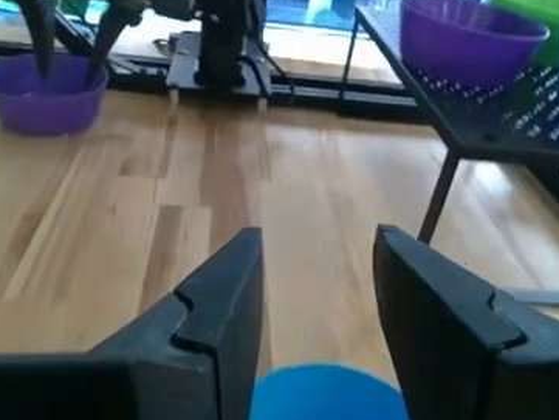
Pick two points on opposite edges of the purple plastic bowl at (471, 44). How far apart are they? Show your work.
Physical size ≈ 10.0 cm
Edge pixels: (402, 24), (530, 60)
Apparent size = √((530 - 402)² + (60 - 24)²) = 133 px
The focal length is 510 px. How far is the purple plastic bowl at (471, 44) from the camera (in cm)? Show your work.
Depth = focal length · physical size / apparent size = 510 · 10.0 / 133 = 38.3 cm
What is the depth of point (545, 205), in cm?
52.1
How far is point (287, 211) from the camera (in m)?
0.45
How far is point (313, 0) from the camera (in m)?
3.31
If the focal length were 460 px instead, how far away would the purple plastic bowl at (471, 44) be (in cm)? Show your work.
Depth = focal length · physical size / apparent size = 460 · 10.0 / 133 = 34.6 cm
